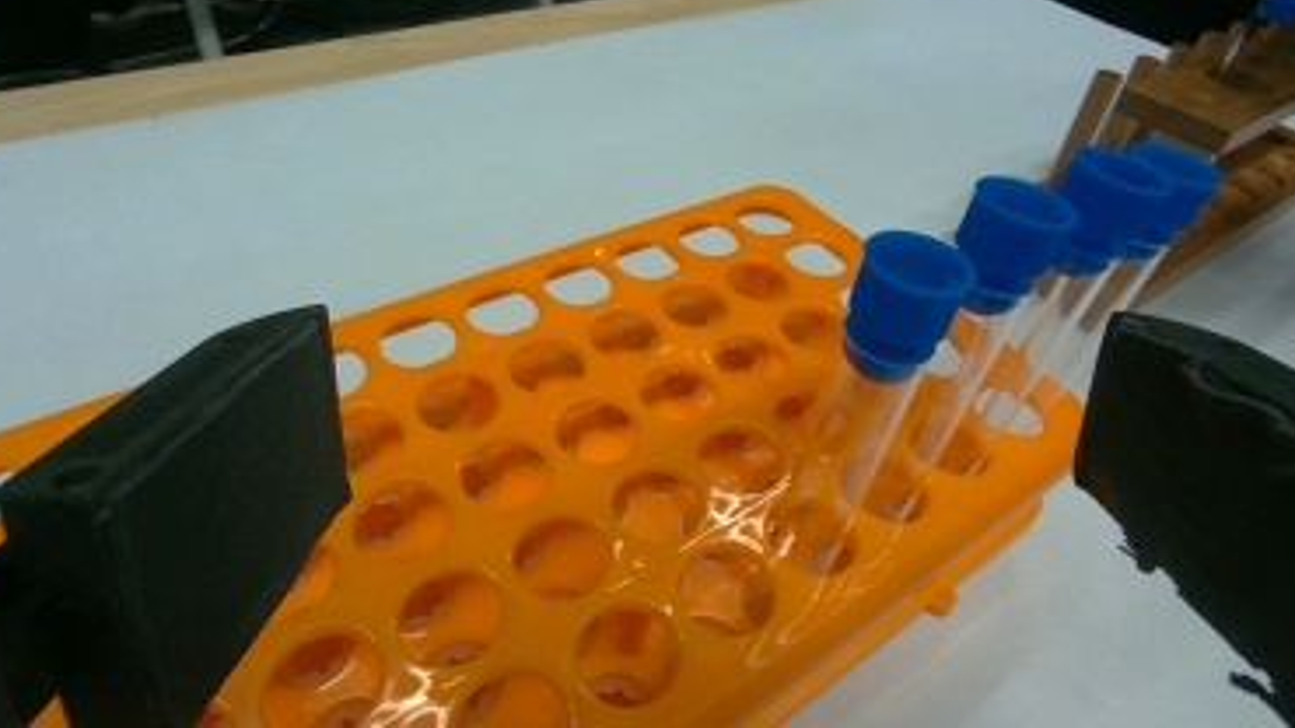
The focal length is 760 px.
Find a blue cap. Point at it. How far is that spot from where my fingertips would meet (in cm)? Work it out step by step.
Where the fingertips would meet: pixel (706, 353), depth ≈ 11.2 cm
Blue cap: pixel (911, 281), depth ≈ 11.2 cm
Forward = object depth - fingertip depth = 11.2 - 11.2 = 0.0 cm
Right of the fingertips ≈ 3.0 cm
Down from the fingertips ≈ -1.1 cm
Distance = √(forward² + right² + down²) = √(0.0² + 3.0² + (-1.1)²) = 3.2 cm
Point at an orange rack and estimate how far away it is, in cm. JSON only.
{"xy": [547, 586], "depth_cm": 14.5}
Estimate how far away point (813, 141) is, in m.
0.378
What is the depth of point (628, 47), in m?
0.442
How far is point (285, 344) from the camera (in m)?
0.072
